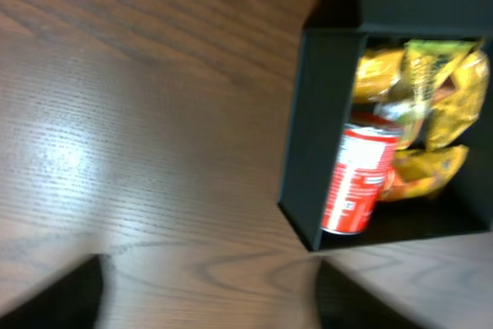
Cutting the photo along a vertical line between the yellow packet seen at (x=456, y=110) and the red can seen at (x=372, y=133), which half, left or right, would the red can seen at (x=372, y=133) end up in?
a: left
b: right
a
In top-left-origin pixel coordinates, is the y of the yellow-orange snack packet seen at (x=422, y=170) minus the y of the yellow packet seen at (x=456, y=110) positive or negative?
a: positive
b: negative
a
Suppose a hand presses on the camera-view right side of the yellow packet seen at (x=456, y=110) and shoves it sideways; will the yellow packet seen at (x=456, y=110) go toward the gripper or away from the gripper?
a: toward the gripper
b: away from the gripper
a
